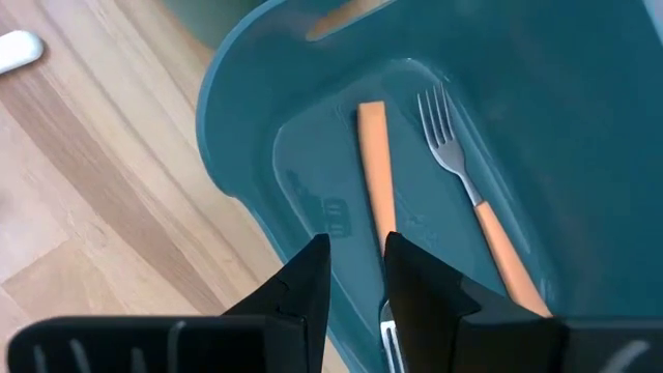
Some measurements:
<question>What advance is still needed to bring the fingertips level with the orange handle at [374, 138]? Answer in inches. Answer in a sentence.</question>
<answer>The fingertips would draw even with the orange handle at [374, 138] after a forward move of 5.1 in.</answer>
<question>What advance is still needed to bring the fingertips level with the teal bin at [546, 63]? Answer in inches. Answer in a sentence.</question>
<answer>The fingertips would draw even with the teal bin at [546, 63] after a forward move of 3.8 in.</answer>
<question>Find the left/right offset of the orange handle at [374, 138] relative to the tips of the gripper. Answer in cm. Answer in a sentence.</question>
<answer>Centering the tool tip on the orange handle at [374, 138] calls for a sideways translation of 2.0 cm right.</answer>
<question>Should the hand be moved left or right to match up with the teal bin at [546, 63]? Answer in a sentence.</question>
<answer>Relative to the gripper, the teal bin at [546, 63] is on the right.</answer>
